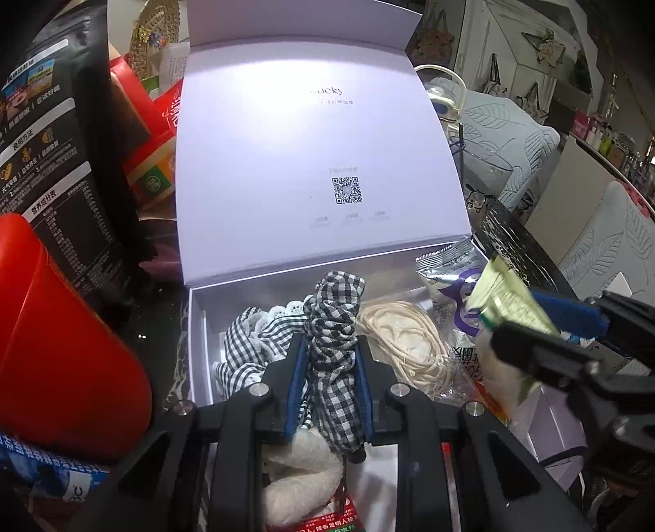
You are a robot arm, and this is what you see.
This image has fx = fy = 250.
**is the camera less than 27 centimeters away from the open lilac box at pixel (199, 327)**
Yes

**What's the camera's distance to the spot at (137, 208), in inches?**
Approximately 5.8 inches

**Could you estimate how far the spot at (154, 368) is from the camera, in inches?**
Approximately 6.0 inches

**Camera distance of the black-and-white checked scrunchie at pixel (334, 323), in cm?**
Approximately 11.1 centimeters

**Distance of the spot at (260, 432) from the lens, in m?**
Approximately 0.064 meters

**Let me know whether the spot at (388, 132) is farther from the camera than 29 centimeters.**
No

